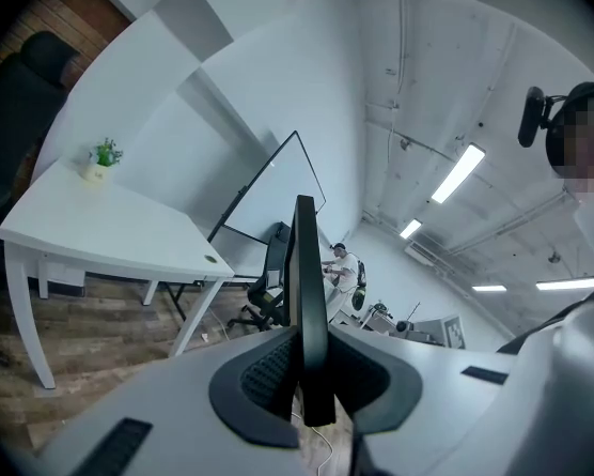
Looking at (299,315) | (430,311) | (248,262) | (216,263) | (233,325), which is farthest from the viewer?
(430,311)

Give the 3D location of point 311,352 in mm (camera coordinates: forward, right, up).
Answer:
(79, 8, -65)

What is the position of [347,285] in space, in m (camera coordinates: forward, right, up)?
(2.477, 0.824, -0.765)

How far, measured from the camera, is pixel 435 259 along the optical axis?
4.13 metres

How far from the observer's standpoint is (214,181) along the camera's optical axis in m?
1.18

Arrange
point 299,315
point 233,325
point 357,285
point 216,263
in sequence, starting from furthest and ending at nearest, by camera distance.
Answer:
1. point 357,285
2. point 233,325
3. point 216,263
4. point 299,315

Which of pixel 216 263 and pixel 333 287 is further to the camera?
pixel 333 287

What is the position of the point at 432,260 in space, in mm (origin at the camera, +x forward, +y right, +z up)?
(4203, 4357, -677)

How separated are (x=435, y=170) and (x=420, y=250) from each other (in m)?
3.19

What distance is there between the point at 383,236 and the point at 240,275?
4801 mm

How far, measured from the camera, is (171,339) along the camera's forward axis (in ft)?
2.76

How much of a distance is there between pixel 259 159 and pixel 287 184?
346 mm

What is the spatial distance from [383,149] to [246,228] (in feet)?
8.59

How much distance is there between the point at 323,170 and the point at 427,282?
5124 mm

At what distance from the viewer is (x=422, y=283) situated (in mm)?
4299

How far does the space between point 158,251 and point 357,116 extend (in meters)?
2.57

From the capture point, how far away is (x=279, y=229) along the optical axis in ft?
5.63

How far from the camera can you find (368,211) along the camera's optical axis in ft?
15.80

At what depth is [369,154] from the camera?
9.007 feet

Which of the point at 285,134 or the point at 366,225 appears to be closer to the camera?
the point at 285,134

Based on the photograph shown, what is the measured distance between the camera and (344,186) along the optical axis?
9.400ft

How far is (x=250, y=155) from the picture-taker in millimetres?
1292
